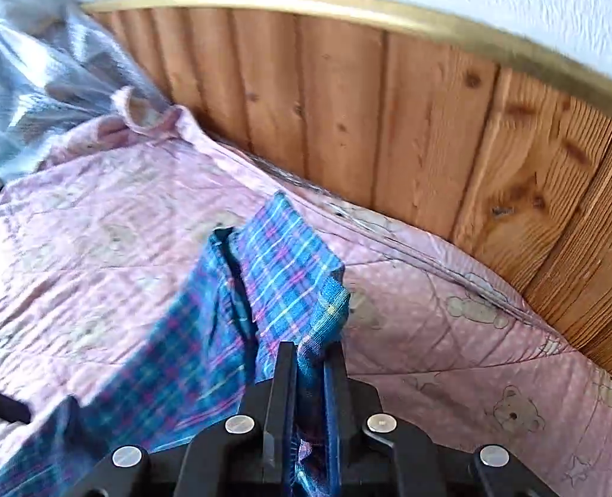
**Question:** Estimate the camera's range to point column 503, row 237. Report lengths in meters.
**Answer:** About 0.321 m.

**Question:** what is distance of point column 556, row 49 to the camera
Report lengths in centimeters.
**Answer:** About 18.3 cm.

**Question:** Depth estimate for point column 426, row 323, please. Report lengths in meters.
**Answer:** About 0.391 m.

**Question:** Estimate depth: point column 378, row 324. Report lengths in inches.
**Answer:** About 15.8 in.

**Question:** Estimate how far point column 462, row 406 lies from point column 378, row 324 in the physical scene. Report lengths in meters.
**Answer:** About 0.133 m.

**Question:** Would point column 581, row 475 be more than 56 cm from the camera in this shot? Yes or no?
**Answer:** No.

